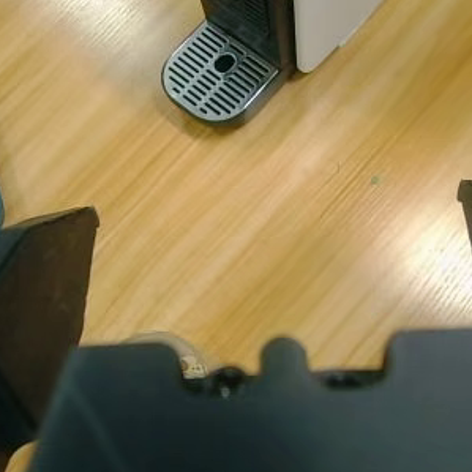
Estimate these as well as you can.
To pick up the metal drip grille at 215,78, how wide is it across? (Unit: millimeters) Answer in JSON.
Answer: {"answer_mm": 82}
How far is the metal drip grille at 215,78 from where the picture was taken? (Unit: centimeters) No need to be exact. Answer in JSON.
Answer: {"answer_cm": 39}
